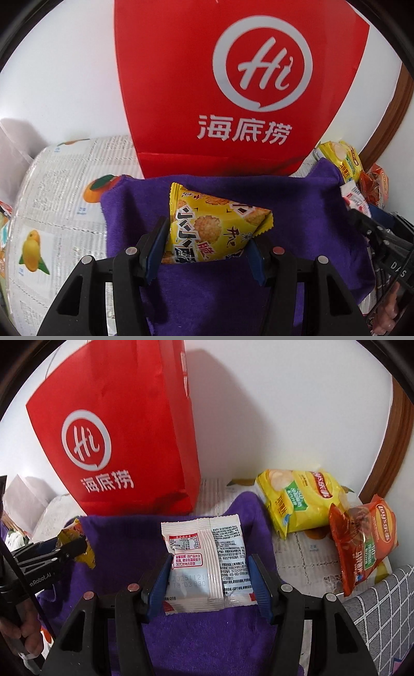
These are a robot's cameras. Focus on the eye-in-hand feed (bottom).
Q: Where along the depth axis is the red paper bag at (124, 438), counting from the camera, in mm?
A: 132 mm
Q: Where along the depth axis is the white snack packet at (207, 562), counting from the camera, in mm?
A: 105 mm
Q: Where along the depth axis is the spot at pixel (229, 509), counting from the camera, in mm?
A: 225 mm
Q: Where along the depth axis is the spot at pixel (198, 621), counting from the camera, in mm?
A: 146 mm
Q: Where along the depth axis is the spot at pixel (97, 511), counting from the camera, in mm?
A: 226 mm
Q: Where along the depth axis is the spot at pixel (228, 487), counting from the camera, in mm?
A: 288 mm
